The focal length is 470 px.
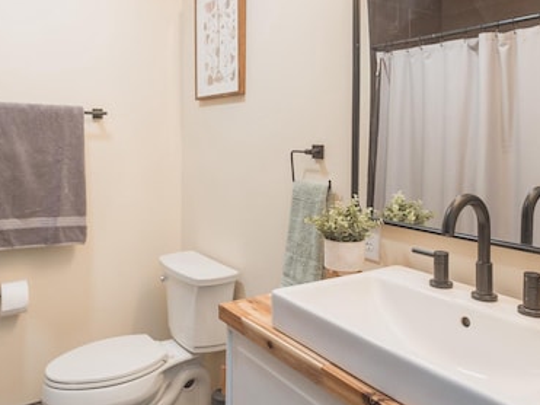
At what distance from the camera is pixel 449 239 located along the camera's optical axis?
121 cm

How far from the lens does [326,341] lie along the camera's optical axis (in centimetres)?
86

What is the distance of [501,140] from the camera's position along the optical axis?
1.09m

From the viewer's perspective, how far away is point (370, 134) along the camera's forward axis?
55.4 inches

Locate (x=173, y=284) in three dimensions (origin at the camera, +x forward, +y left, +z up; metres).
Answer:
(2.03, 0.42, -0.36)

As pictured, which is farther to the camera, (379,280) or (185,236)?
(185,236)

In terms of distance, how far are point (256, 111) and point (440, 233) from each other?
92 centimetres

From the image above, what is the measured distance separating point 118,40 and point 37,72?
399mm

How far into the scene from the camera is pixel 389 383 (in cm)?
73

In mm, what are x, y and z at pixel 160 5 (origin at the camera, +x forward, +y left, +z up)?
(2357, 528, 945)

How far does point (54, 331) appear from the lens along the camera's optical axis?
6.98 ft

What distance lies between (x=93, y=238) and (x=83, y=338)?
0.48 m

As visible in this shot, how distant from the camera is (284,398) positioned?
0.96 metres

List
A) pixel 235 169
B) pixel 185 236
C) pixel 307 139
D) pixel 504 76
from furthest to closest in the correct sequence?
pixel 185 236 > pixel 235 169 > pixel 307 139 > pixel 504 76

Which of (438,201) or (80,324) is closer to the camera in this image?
(438,201)

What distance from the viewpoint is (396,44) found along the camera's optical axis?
134 cm

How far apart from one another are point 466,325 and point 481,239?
0.63ft

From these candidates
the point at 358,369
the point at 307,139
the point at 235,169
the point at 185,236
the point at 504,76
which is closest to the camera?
the point at 358,369

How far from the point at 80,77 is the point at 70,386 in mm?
1325

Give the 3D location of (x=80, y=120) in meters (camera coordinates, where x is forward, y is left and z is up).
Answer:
(2.07, 0.82, 0.35)

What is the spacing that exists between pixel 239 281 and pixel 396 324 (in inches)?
39.0

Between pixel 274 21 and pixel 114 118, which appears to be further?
pixel 114 118

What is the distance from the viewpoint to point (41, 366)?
6.90 ft
